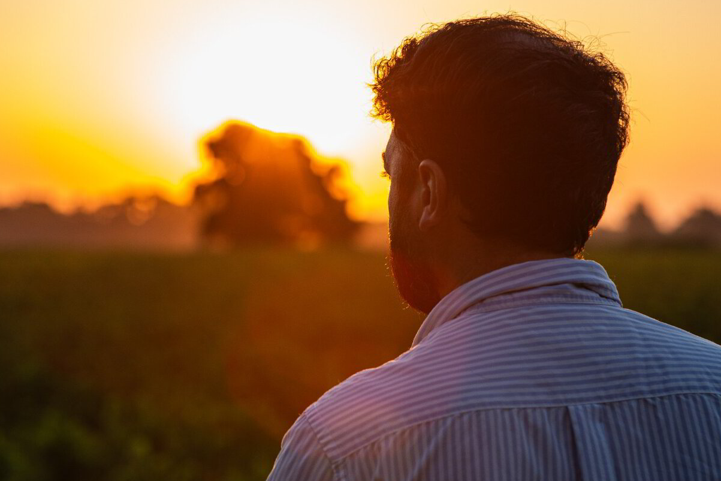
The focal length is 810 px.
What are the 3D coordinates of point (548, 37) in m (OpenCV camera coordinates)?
(0.31, -0.34, 1.37)

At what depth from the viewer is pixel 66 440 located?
9279mm

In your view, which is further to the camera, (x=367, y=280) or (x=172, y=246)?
(x=172, y=246)

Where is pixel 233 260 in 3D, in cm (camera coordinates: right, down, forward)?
(-321, 51, 2034)

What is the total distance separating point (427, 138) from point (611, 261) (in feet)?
67.6

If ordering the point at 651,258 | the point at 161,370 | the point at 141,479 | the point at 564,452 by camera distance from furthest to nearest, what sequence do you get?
the point at 651,258 → the point at 161,370 → the point at 141,479 → the point at 564,452

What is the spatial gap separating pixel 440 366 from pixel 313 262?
18795 mm

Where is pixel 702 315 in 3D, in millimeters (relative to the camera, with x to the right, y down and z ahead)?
(6069, 1342, 14762)

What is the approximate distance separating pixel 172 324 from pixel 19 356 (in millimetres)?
2831

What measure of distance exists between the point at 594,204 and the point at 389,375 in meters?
0.48

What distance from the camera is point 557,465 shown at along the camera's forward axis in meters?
1.18

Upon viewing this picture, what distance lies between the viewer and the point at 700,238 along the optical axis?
3359 centimetres

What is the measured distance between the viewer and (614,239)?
36.1 metres

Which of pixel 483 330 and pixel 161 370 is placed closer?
pixel 483 330

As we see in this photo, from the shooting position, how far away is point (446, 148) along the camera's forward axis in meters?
1.34

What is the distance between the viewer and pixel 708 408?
1276 millimetres

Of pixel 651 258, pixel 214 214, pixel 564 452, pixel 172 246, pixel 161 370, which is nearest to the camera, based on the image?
pixel 564 452

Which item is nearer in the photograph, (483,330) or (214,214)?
(483,330)

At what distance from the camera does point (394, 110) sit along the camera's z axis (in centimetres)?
142

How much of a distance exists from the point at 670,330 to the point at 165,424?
9.59 metres

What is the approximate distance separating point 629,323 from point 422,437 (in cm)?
38

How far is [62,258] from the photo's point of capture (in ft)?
64.0

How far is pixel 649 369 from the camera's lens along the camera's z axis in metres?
1.25
